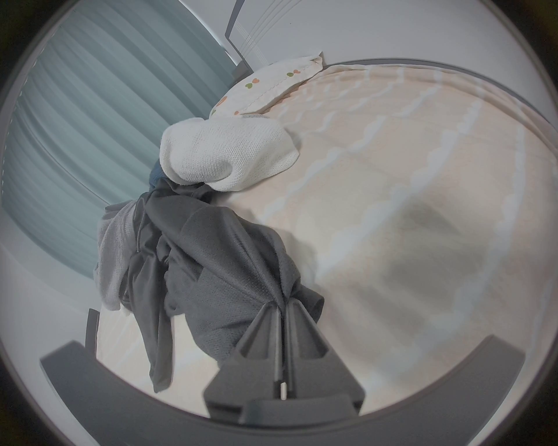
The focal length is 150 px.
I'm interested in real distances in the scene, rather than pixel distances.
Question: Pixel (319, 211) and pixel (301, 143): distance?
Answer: About 11.8 cm

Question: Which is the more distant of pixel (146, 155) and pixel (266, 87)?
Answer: Pixel (146, 155)

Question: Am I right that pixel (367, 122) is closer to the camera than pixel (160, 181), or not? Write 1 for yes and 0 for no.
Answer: 1

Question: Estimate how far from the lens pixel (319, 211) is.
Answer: About 12.1 cm

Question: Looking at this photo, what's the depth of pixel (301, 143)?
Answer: About 18.7 cm

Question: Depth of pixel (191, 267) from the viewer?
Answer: About 13.2 cm

